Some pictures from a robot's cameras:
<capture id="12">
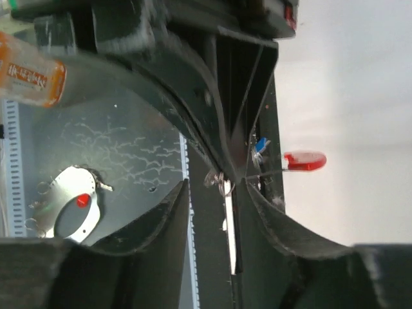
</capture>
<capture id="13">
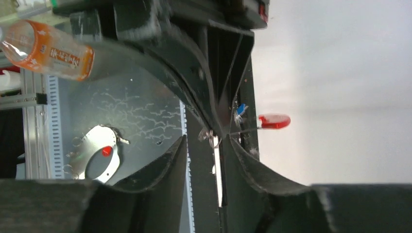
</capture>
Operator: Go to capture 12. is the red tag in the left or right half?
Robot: left
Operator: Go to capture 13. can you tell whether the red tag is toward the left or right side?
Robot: left
